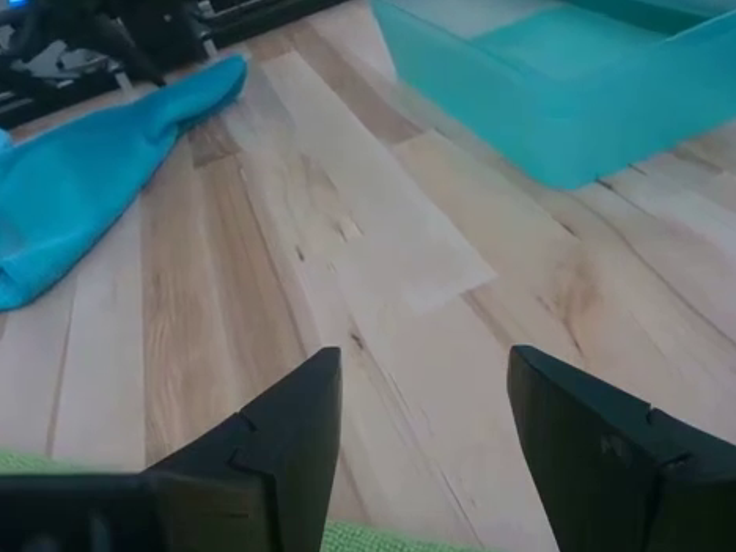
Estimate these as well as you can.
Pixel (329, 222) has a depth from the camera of 12.0 in.
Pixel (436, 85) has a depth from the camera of 14.2 in.
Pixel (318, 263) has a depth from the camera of 11.1 in.
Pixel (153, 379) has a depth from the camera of 9.8 in.
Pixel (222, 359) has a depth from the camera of 9.7 in.
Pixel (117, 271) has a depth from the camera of 12.7 in.
